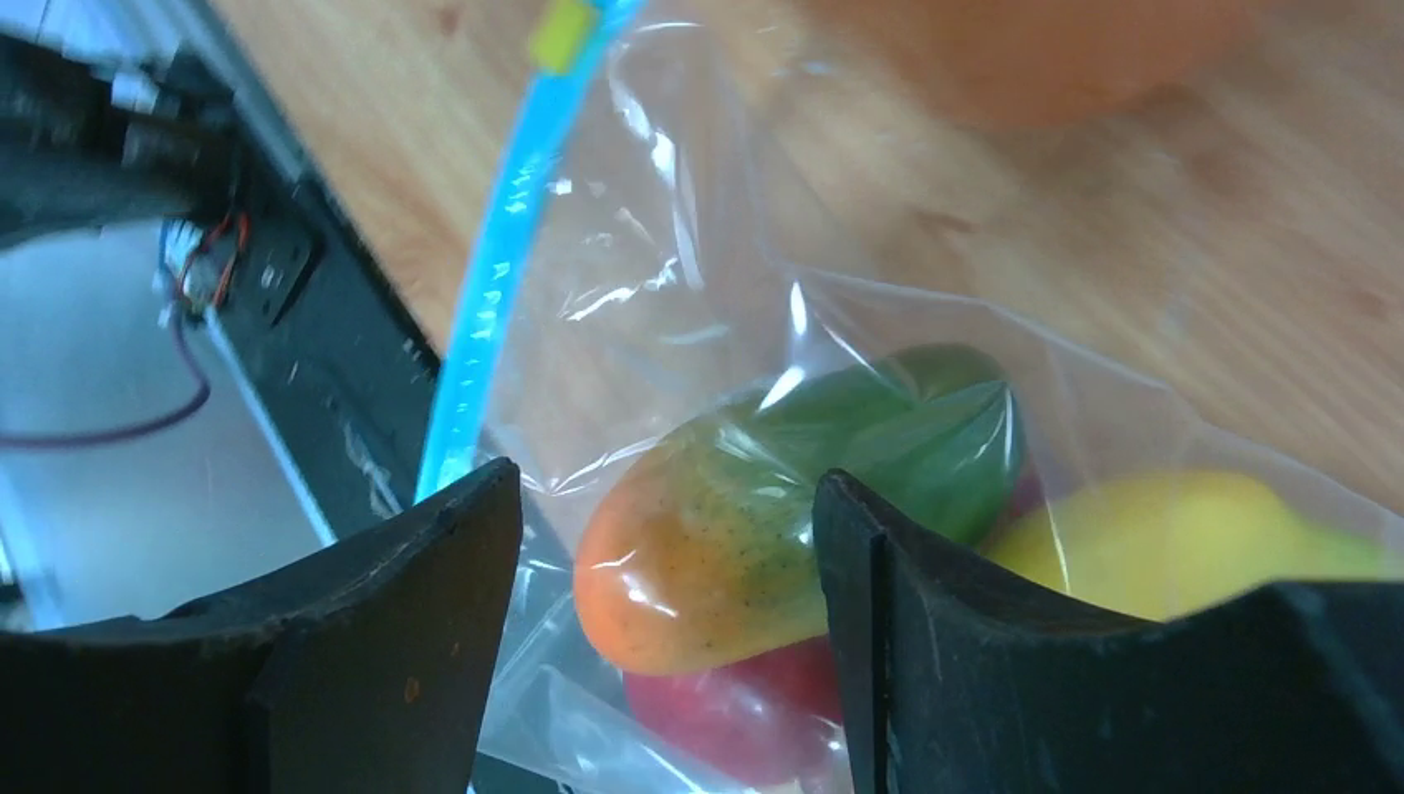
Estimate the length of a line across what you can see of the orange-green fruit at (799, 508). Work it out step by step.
Physical span ≈ 13.3 cm
Edge pixels: (575, 583), (1020, 435)
Span in the image = √((1020 - 575)² + (583 - 435)²) = 469 px
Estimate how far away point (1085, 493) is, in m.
0.213
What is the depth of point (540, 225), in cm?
31.7
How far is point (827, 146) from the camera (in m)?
0.251
